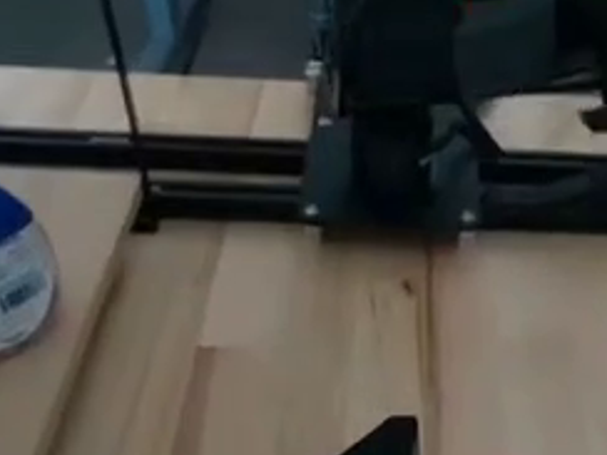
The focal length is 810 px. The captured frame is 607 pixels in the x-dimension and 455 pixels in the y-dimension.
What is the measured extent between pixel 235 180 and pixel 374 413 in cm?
23.4

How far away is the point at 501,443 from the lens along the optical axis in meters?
0.434

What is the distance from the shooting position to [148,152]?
0.633m

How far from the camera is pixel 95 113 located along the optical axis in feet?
2.303

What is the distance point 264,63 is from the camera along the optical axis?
2.444 meters

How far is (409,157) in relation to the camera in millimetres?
550

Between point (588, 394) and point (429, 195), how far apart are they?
7.13 inches

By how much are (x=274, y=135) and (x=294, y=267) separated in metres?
0.154

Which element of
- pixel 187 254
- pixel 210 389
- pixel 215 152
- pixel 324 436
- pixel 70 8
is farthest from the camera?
pixel 70 8

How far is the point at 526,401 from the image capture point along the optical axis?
1.494ft

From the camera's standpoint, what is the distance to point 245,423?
1.507ft

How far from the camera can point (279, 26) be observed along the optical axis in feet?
8.557

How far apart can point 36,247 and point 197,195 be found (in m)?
0.173

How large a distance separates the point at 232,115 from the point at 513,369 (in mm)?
335

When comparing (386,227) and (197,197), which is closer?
(386,227)

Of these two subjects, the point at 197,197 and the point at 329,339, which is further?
the point at 197,197

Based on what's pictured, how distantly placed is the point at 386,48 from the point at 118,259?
205mm

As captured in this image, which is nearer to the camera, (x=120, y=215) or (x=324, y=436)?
(x=324, y=436)

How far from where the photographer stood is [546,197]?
56.0 centimetres

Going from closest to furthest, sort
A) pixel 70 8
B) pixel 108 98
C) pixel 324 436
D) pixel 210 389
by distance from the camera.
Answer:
pixel 324 436 → pixel 210 389 → pixel 108 98 → pixel 70 8

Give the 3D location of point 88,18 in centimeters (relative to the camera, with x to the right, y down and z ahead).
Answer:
(-61.3, -60.8, 264.9)

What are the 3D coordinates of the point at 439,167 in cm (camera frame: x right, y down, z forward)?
(9.5, -4.2, 56.5)

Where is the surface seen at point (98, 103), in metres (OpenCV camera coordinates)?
(-0.159, -0.097, 0.711)
